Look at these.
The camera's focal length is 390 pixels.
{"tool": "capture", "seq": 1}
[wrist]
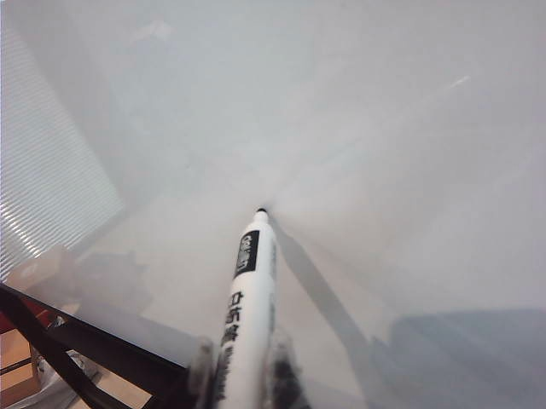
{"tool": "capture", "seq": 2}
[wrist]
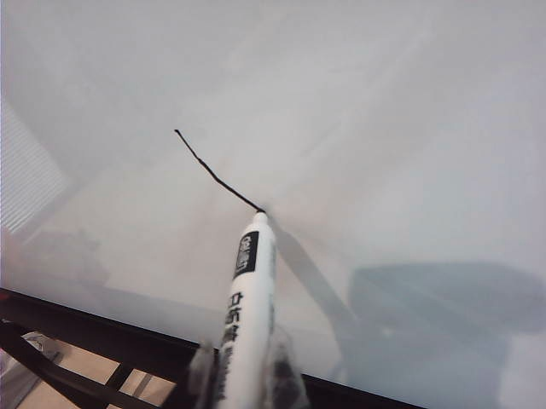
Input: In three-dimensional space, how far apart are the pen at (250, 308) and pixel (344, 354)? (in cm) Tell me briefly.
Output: Best guess: 16.0 cm.
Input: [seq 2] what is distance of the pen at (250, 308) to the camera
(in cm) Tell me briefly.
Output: Around 11.5 cm.
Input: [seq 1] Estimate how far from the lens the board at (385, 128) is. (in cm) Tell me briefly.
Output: 13.2 cm from the camera.
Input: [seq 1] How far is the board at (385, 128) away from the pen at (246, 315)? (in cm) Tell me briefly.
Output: ~7.6 cm
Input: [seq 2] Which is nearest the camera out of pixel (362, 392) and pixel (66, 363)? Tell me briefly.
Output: pixel (362, 392)
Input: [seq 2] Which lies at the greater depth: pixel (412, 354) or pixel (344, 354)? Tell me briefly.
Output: Pixel (344, 354), I'd say.
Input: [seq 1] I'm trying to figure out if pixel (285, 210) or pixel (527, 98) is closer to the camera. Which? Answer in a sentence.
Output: Pixel (527, 98) is the nearer one.
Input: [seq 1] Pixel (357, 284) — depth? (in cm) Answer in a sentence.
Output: It's roughly 18.3 cm from the lens.
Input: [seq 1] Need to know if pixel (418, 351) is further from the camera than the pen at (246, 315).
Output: Yes.
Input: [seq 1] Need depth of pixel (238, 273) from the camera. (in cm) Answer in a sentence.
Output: It's 13.7 cm away.
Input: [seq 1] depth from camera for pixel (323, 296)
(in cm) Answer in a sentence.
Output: The camera is 20.4 cm from pixel (323, 296).
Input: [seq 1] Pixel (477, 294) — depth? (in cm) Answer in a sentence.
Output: Pixel (477, 294) sits about 14.7 cm away.
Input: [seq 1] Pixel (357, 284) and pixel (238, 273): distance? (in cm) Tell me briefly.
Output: Estimated: 7.0 cm.
